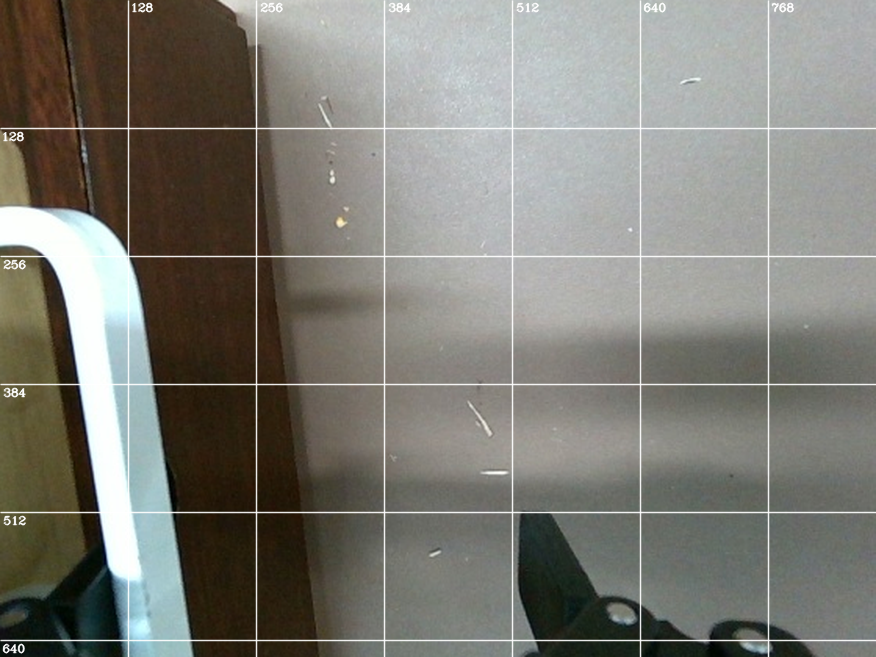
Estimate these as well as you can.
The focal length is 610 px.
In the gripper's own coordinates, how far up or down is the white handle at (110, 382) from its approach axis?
Move 5.0 cm up.

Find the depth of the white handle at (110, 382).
Estimated at 11.4 cm.

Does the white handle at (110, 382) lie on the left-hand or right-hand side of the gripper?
Left, I think.

